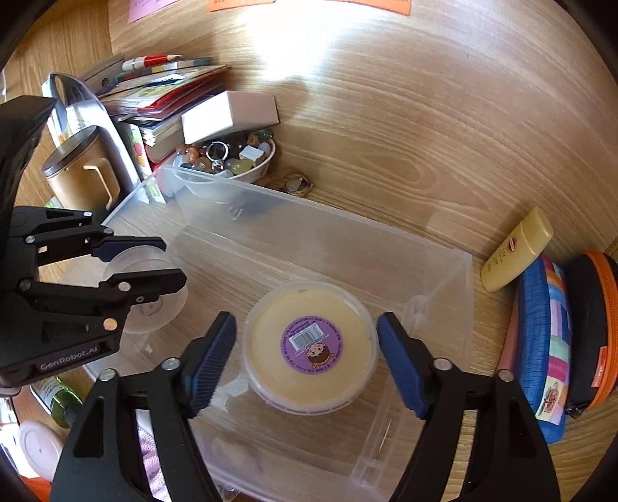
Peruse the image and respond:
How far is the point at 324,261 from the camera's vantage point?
0.610 ft

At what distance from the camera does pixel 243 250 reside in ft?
0.70

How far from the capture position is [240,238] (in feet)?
0.70

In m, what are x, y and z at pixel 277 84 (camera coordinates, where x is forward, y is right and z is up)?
(0.195, -0.028, 0.174)

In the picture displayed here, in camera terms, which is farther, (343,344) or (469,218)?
(469,218)

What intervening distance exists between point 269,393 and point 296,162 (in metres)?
0.24

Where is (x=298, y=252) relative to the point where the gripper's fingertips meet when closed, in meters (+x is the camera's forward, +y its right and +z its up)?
(0.061, -0.006, 0.040)

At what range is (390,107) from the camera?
0.17 m

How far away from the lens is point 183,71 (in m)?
0.16

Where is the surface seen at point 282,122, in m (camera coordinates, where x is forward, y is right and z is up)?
(0.228, -0.024, 0.145)

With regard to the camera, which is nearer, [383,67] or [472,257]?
[383,67]

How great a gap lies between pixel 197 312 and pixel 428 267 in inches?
7.02

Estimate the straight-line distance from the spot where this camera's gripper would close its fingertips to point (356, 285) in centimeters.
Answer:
7.8

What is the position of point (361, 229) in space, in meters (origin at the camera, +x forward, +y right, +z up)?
(0.145, 0.035, 0.017)

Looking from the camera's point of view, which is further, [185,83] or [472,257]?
[472,257]

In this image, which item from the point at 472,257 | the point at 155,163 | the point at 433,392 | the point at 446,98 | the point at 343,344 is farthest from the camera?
the point at 472,257

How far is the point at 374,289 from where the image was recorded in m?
0.19

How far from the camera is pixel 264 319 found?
0.369 feet

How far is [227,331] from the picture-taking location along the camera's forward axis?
10.1cm

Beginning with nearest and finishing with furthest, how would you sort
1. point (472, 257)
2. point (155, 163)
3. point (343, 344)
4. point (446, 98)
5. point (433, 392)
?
1. point (433, 392)
2. point (343, 344)
3. point (446, 98)
4. point (155, 163)
5. point (472, 257)

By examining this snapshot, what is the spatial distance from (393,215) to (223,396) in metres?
0.24

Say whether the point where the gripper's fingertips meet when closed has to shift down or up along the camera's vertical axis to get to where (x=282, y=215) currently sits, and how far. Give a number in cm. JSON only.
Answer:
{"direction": "up", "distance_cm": 6.5}

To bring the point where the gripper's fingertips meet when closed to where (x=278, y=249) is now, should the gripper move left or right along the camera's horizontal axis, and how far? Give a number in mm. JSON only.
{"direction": "left", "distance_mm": 24}

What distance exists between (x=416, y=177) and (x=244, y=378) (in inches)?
9.14

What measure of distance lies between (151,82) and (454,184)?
322mm

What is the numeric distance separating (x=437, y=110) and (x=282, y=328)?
0.672 ft

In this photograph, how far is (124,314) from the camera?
92 millimetres
